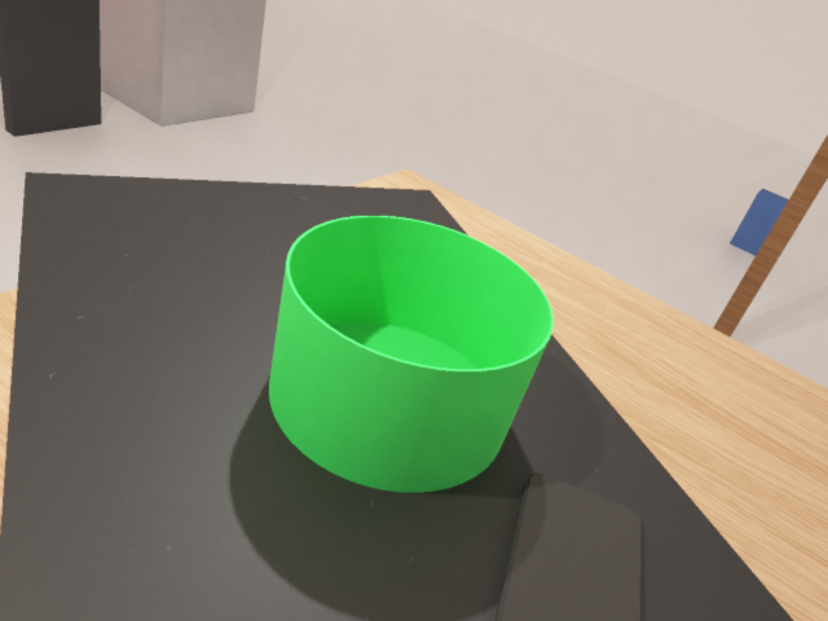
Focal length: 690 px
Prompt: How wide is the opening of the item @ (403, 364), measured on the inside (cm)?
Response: 15.4

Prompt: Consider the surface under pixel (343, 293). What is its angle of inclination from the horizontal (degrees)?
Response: 89

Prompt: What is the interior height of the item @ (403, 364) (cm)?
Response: 8.7

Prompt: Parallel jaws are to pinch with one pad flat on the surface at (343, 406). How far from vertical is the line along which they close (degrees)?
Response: 89

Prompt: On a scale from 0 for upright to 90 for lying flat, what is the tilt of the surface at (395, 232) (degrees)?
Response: 0

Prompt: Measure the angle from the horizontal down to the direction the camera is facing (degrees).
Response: 33

